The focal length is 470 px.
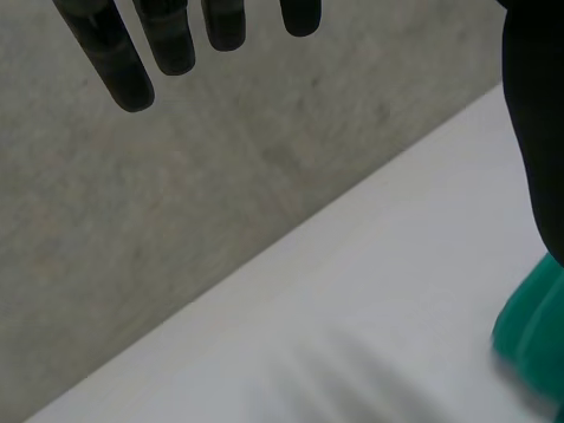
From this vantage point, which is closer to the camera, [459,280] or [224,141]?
[459,280]

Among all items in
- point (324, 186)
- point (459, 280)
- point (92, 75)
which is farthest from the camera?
point (324, 186)

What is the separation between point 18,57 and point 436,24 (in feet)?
1.98

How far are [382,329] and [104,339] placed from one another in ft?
1.42

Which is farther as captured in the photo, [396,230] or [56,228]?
[56,228]

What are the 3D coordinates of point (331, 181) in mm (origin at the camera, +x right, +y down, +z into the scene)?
(77, -47, 714)

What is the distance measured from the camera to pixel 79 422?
1.707 feet

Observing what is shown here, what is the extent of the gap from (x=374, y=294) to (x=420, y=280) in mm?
44

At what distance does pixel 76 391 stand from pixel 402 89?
638 mm

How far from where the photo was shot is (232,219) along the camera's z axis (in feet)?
2.21

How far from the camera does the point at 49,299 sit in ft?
2.01

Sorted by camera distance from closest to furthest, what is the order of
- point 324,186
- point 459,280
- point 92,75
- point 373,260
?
point 459,280 → point 373,260 → point 92,75 → point 324,186

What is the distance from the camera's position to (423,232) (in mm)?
447

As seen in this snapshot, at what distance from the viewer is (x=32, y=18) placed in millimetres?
576

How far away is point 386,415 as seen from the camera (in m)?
0.27

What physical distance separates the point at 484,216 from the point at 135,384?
16.02 inches

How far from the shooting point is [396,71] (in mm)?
728

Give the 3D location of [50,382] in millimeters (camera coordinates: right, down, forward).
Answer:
(-300, 222, 622)

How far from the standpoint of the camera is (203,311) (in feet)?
1.99

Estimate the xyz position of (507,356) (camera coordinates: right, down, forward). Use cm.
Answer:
(12.7, 8.1, 25.0)

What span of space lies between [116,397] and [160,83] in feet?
1.28

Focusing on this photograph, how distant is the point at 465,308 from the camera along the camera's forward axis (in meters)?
0.31

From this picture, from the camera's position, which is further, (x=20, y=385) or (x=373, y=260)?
(x=20, y=385)
